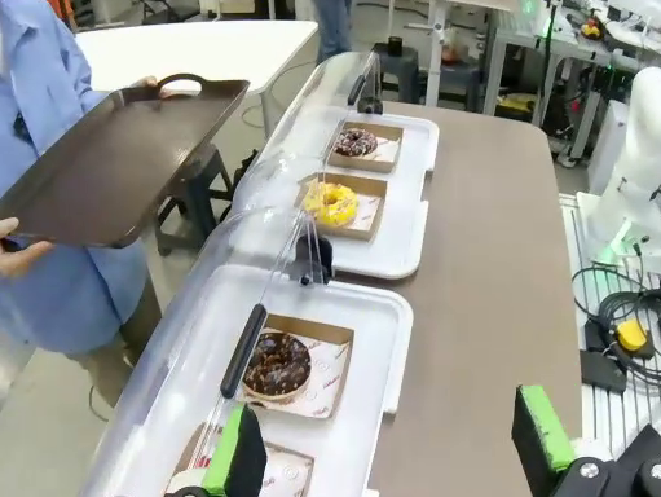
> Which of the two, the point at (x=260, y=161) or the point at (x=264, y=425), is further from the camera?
The point at (x=260, y=161).
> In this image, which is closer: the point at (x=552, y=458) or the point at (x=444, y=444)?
The point at (x=552, y=458).
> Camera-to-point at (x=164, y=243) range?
2.011 m.
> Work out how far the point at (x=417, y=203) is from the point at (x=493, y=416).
0.381 m.
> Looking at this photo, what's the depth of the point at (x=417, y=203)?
0.784 m.
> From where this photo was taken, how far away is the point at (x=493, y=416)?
0.537 m.
